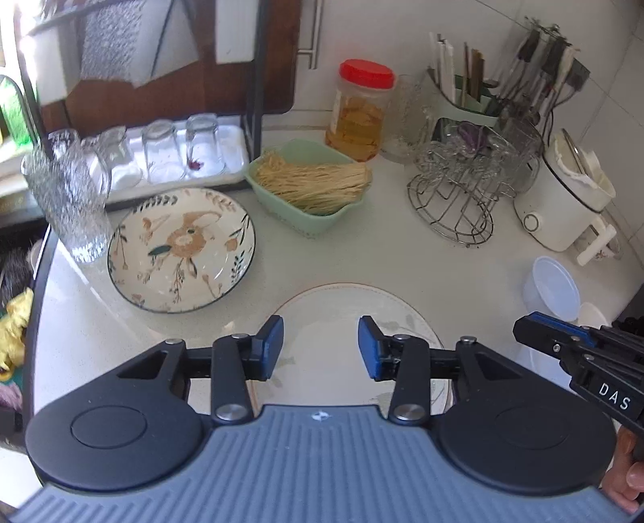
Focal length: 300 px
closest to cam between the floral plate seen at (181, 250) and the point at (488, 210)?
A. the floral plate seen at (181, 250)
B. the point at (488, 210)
A.
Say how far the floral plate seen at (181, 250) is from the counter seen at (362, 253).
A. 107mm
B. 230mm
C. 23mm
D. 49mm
B.
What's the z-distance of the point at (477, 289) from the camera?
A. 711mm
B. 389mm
B.
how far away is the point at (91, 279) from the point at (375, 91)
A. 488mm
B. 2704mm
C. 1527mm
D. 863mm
A.
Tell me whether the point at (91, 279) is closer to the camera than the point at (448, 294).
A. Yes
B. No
A.
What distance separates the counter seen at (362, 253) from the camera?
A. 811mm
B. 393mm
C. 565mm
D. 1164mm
B.
